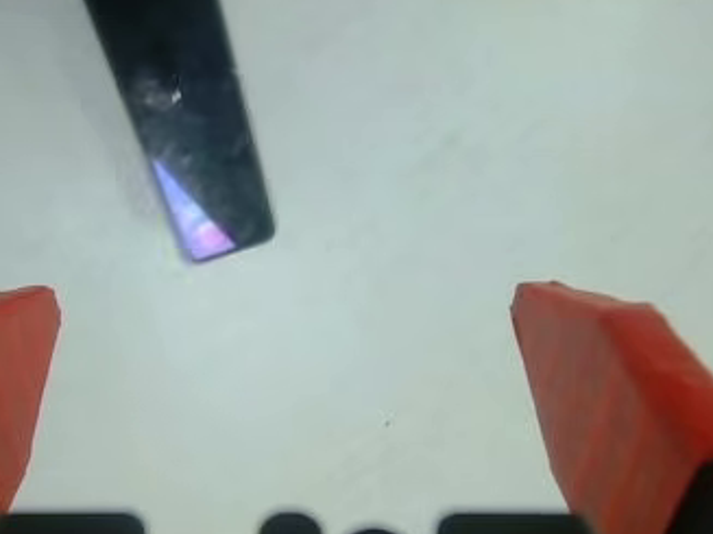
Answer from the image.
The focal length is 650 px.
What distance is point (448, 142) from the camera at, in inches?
7.9
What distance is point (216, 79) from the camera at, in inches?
6.1
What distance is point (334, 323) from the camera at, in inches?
8.9
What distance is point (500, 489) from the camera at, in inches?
12.9
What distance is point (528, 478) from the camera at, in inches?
13.0
